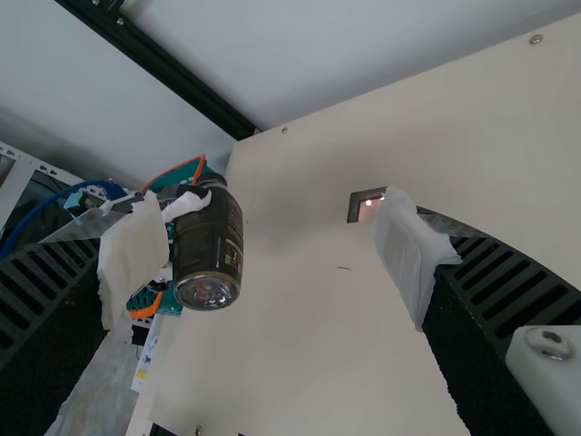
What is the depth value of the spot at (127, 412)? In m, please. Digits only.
2.050
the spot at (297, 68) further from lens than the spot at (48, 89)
No
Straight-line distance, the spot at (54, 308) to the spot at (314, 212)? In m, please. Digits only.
0.524
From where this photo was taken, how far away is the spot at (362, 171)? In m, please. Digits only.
0.555
